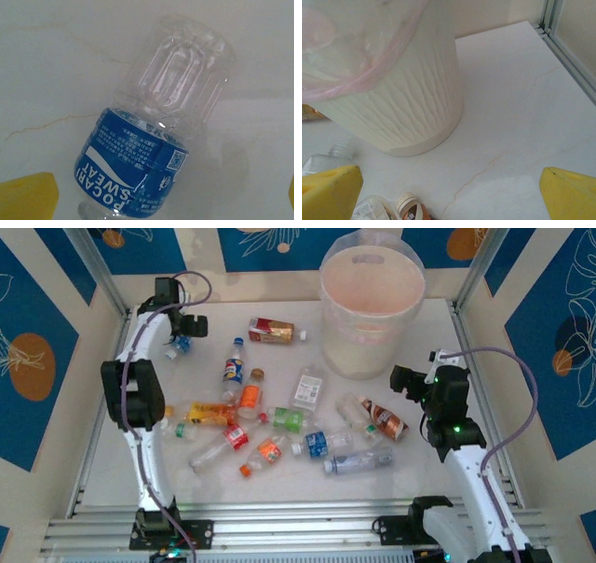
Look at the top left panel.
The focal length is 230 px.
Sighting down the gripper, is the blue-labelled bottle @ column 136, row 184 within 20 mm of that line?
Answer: No.
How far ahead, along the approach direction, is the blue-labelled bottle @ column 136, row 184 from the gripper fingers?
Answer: 24 mm.
